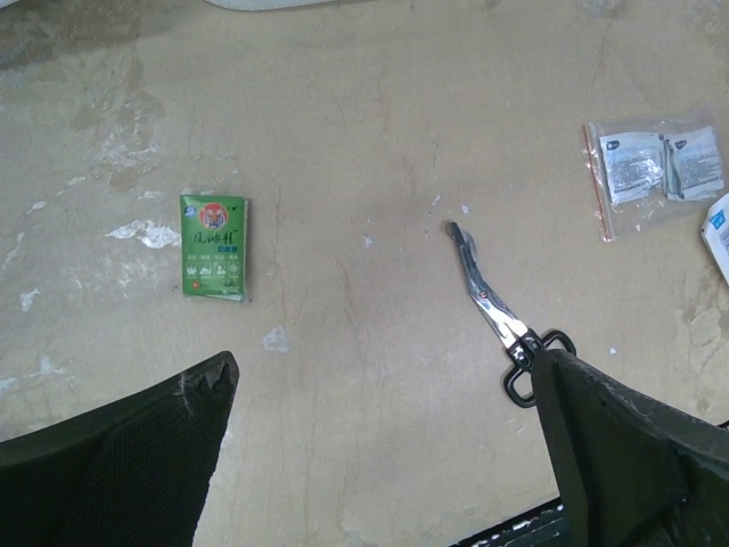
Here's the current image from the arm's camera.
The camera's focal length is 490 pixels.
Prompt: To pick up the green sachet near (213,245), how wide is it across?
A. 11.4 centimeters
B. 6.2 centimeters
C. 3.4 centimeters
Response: C.

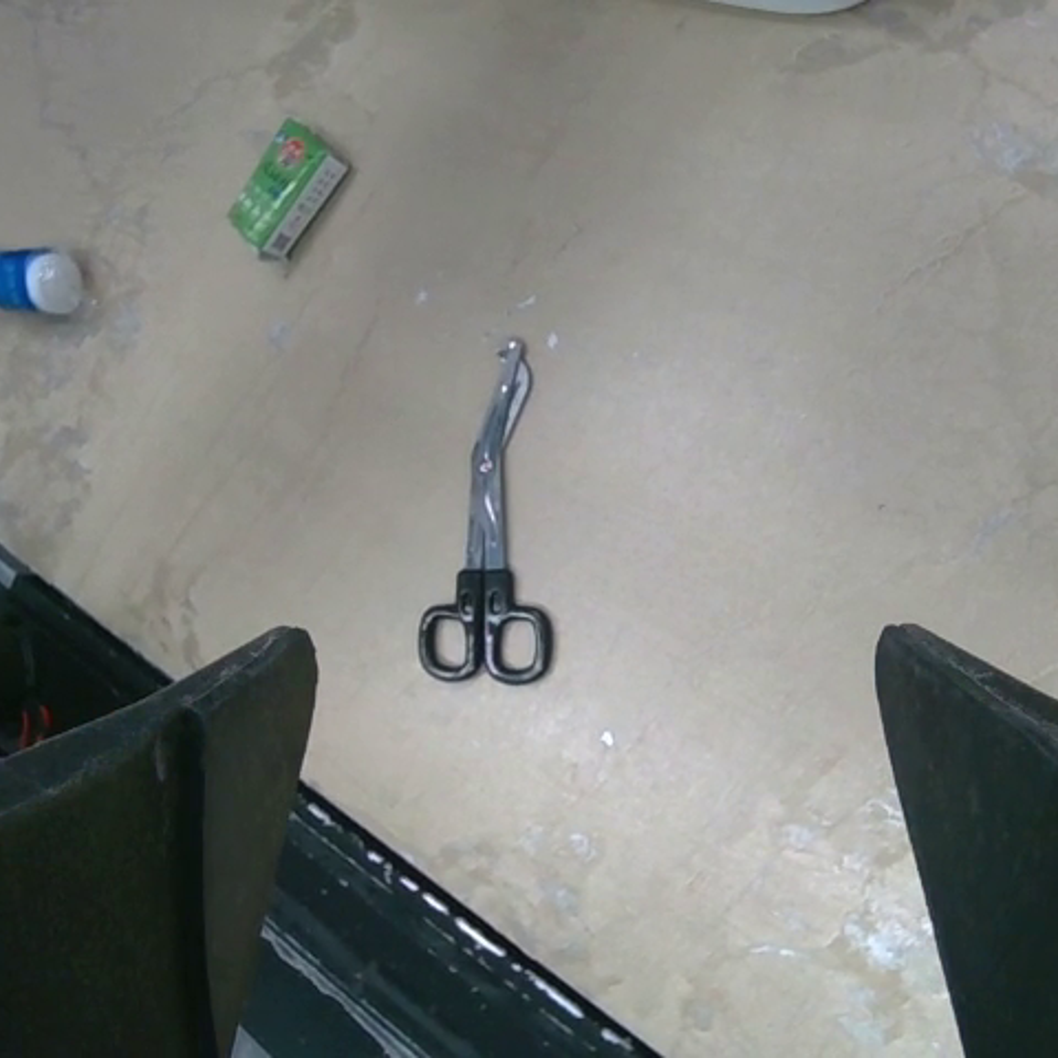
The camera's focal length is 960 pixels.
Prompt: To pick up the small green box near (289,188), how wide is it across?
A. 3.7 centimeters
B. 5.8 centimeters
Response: A.

